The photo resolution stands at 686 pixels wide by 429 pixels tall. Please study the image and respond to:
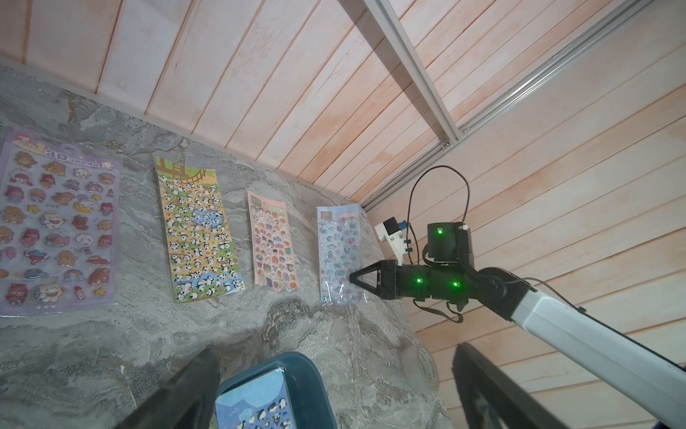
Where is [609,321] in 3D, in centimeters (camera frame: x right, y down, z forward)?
(59.5, 20.8, 52.3)

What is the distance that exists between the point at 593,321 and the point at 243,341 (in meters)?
0.461

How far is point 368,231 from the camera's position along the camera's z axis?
2.623ft

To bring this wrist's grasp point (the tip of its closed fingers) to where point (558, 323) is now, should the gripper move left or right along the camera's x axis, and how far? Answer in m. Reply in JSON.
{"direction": "right", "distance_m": 0.293}

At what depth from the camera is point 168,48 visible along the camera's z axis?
0.364 m

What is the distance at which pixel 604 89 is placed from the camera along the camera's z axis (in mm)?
578

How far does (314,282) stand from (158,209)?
11.44 inches

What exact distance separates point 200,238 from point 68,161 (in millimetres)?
167

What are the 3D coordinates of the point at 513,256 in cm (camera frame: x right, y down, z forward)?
(47.3, 9.3, 64.2)

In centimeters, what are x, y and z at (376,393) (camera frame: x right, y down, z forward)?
(7.7, 31.8, 46.8)

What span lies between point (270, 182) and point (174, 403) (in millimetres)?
507

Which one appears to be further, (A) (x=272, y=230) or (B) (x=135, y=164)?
(A) (x=272, y=230)

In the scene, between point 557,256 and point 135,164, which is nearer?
point 135,164

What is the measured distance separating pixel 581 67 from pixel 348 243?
0.727 m

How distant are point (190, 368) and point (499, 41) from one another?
0.767 m

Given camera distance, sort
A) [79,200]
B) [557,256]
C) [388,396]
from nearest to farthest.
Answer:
[79,200], [388,396], [557,256]

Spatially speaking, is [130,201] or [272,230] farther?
[272,230]

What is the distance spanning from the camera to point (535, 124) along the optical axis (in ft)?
2.138

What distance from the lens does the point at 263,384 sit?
0.299 metres

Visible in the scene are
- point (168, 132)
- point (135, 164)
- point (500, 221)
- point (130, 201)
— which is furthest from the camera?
point (500, 221)

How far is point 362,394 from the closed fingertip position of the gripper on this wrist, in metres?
0.431

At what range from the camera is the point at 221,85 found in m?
0.431

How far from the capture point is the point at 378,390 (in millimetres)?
478

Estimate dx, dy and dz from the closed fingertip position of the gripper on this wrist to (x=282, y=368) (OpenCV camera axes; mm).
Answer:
(-72, 135, 225)

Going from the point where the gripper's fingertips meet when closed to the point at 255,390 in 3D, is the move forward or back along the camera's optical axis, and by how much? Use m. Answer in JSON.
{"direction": "forward", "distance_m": 0.194}

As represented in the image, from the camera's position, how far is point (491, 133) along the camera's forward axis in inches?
28.05

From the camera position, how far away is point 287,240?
49.0cm
